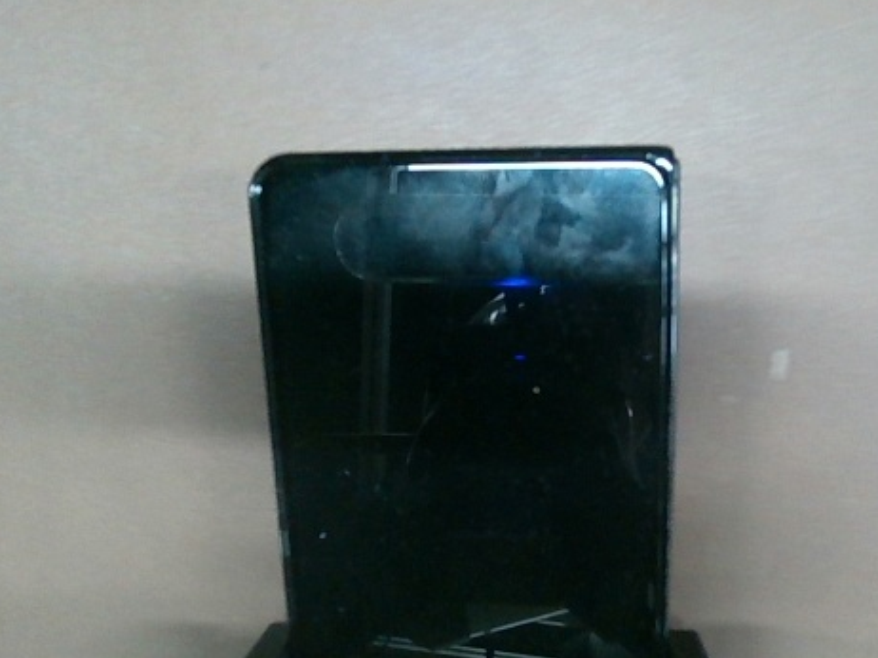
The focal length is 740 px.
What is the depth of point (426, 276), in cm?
11.9
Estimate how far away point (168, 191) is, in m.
0.139
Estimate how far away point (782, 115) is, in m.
0.138
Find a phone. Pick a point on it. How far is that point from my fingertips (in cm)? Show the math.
Where the fingertips would meet: at (490, 656), depth: about 16.4 cm
Phone: at (468, 305), depth: about 12.0 cm
Forward = object depth - fingertip depth = 12.0 - 16.4 = -4.4 cm
Right of the fingertips: about -0.1 cm
Down from the fingertips: about -7.3 cm
Total distance = sqrt(forward^2 + right^2 + down^2) = sqrt((-4.4)^2 + (-0.1)^2 + (-7.3)^2) = 8.5 cm
